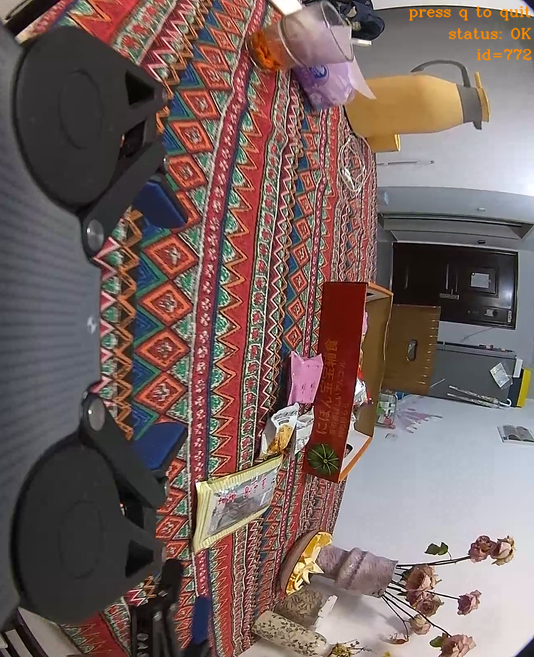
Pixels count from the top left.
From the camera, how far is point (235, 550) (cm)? around 34 cm
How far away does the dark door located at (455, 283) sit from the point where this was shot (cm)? around 400 cm
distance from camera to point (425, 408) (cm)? around 239 cm
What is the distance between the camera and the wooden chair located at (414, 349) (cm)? around 122 cm
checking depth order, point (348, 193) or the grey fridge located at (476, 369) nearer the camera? point (348, 193)
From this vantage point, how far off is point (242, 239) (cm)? around 29 cm
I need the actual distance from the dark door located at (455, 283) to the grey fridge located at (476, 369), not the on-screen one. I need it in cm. around 207 cm
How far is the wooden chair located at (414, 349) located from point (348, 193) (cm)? around 92 cm
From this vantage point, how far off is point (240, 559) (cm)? around 36 cm
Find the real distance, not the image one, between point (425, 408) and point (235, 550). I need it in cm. around 258 cm
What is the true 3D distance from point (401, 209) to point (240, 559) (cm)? around 358 cm
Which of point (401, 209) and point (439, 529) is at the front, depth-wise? point (439, 529)
